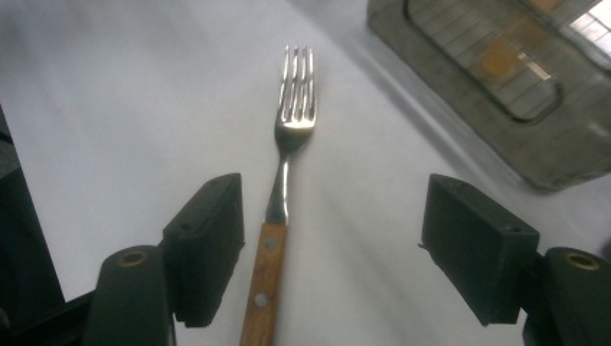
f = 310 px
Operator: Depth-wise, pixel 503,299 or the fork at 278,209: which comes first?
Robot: pixel 503,299
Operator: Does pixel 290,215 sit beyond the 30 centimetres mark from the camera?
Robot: no
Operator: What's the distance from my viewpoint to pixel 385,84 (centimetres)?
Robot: about 19.0 centimetres
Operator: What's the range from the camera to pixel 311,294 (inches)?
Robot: about 6.4 inches
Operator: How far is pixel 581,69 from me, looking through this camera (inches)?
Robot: about 4.0 inches
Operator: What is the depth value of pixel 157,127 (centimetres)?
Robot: about 20.1 centimetres
